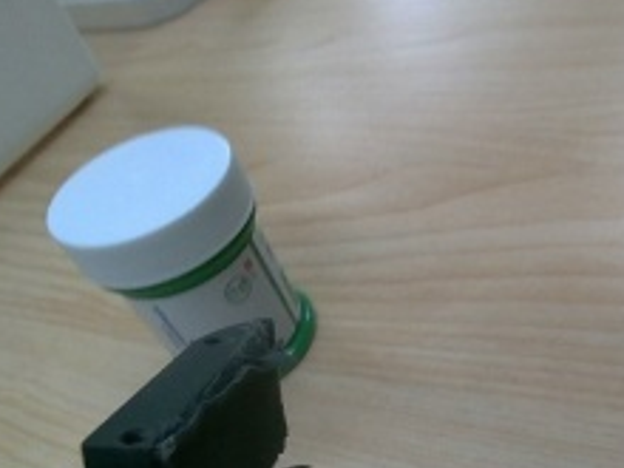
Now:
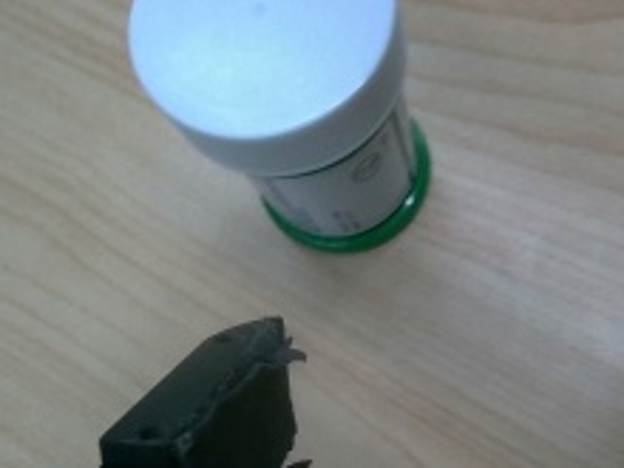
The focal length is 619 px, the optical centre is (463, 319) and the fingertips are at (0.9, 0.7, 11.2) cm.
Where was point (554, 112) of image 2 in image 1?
[411, 262]
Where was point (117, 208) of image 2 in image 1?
[54, 407]
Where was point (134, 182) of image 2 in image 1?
[73, 387]
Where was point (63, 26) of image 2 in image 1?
[35, 297]
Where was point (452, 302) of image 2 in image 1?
[338, 410]
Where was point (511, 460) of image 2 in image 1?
out of view
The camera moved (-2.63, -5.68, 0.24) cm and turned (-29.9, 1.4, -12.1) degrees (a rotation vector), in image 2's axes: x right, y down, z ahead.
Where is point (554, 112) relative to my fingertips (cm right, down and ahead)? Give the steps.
In image 1: (411, 262)
Lens distortion: small
Corrected for the turn = (411, 262) rotated by (29.9, -1.4, 12.1) degrees = (438, -130)
Disparity in y = -130 − 112 = -242 px
Pixels from centre = -130 − 319 = -449 px
Depth = (focal length × move down − pixels from centre × move ahead) / disparity = (619 × (-5.68) − (-449) × 0.24) / (-242) = (-3515.92 − (-107.76)) / (-242) = -3408.16 / (-242) = 14.1 cm
Right of the camera = (x − centre x) × depth / focal length = (554 − 463) × 14.1 / 619 = 2.1 cm
Down from the camera = (y − centre y) × depth / focal length = (112 − 319) × 14.1 / 619 = -4.7 cm
Offset = (right, down, depth) − fingertips = (2.1, -4.7, 14.1) − (0.9, 0.7, 11.2) = (1.2, -5.4, 2.9) cm
Between the fingers? no
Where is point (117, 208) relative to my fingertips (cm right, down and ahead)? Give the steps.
In image 1: (54, 407)
Lens distortion: small
Corrected for the turn = (54, 407) rotated by (29.9, -1.4, 12.1) degrees = (13, -34)
Disparity in y = -34 − 208 = -242 px
Pixels from centre = -34 − 319 = -353 px
Depth = (focal length × move down − pixels from centre × move ahead) / disparity = (619 × (-5.68) − (-353) × 0.24) / (-242) = (-3515.92 − (-84.72)) / (-242) = -3431.2 / (-242) = 14.2 cm
Right of the camera = (x − centre x) × depth / focal length = (117 − 463) × 14.2 / 619 = -7.9 cm
Down from the camera = (y − centre y) × depth / focal length = (208 − 319) × 14.2 / 619 = -2.5 cm
Offset = (right, down, depth) − fingertips = (-7.9, -2.5, 14.2) − (0.9, 0.7, 11.2) = (-8.8, -3.2, 3.0) cm
Between the fingers? no
